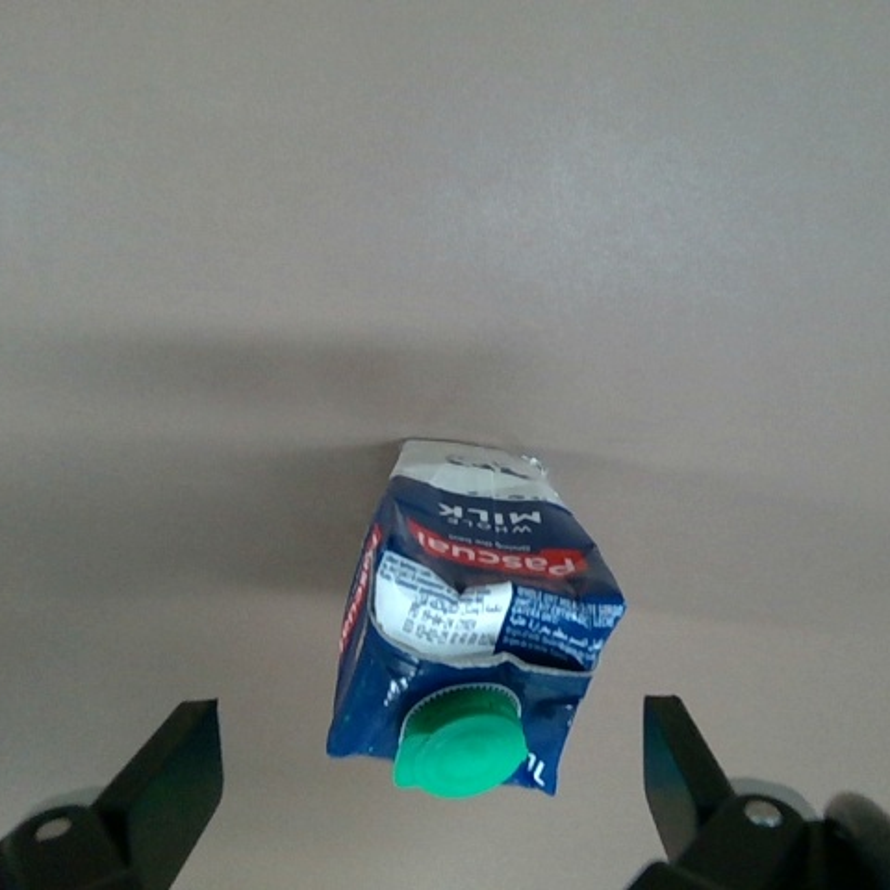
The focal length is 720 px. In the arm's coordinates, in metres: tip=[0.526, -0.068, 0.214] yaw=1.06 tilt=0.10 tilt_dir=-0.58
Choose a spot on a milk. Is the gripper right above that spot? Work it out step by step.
Milk: at (475, 594)
Spot straight below the gripper: (434, 678)
Offset right in the picture ~ 0.010 m
Offset up in the picture ~ 0.021 m
Picture right, in the arm's axes = (cos(yaw), sin(yaw)) = (cos(1.06), sin(1.06)) = (0.489, 0.872)
Picture up, in the arm's axes = (-sin(yaw), cos(yaw)) = (-0.872, 0.489)
Move = offset right * picture right + offset up * picture up = 0.010 * (0.489, 0.872) + 0.021 * (-0.872, 0.489) = (-0.013, 0.019) m
Target = tip + move = (0.526, -0.068) + (-0.013, 0.019) = (0.513, -0.049) m
Length of the move = sqrt((-0.013)**2 + 0.019**2) = 0.023 m
Lined up (within 0.02 m)? 0.023 >= 0.02, so no
